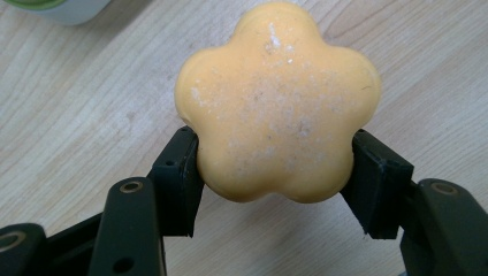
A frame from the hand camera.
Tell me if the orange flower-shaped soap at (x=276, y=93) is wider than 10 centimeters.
no
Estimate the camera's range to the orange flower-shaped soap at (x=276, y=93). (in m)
0.071 meters
